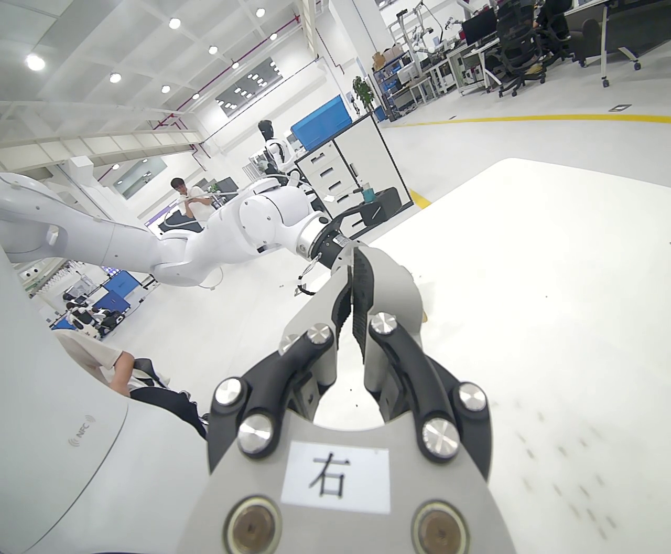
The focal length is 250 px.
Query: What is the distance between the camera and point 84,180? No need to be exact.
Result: 3.9 metres
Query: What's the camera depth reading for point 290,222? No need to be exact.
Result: 0.4 metres
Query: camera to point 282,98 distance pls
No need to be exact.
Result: 6.0 metres
